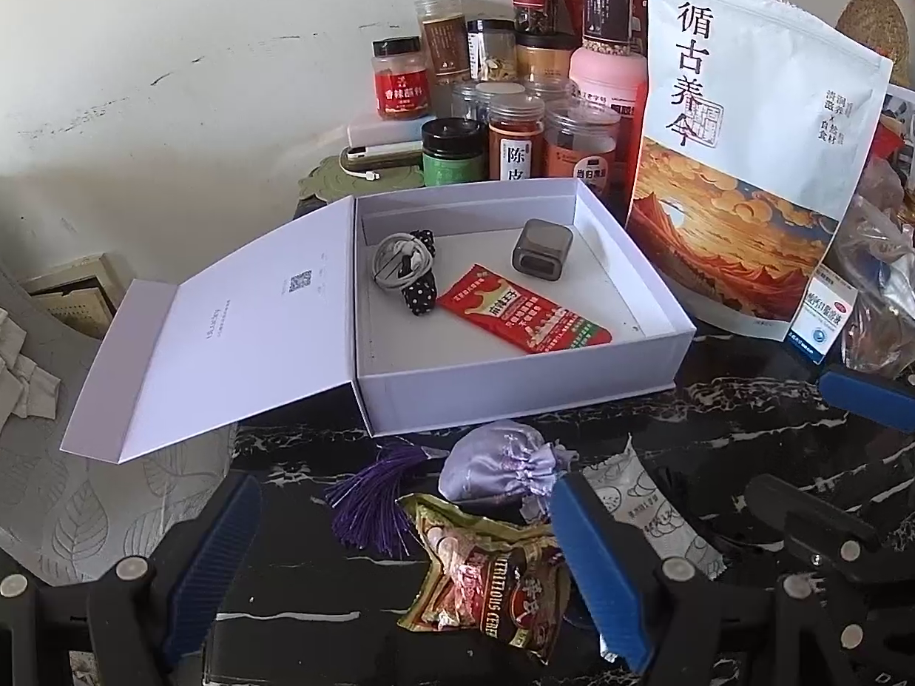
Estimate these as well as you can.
Is the crinkled red-and-gold snack packet @ <487, 590>'s pixel column index in the image higher than the tall white printed pouch @ <745, 168>'s? no
If the only one of the crinkled red-and-gold snack packet @ <487, 590> and the flat red sachet @ <524, 319> left unmoved is the one nearest the lens, is the crinkled red-and-gold snack packet @ <487, 590> left unmoved? yes
To retreat from the tall white printed pouch @ <745, 168>, should a gripper at the image's centre head right or left in the picture? left
Suppose the gripper picks items starting from the bottom of the frame and working up. Which of the flat red sachet @ <524, 319> or the crinkled red-and-gold snack packet @ <487, 590> does it pick first? the crinkled red-and-gold snack packet
By the rule that equal-sized things look smaller with distance, which of two equal-sized objects at these positions would seem smallest, the crinkled red-and-gold snack packet @ <487, 590> or the flat red sachet @ <524, 319>? the flat red sachet
Sliding the purple tassel @ <373, 507> away from the flat red sachet @ <524, 319>? Push it right or left, as the camera sees it? left
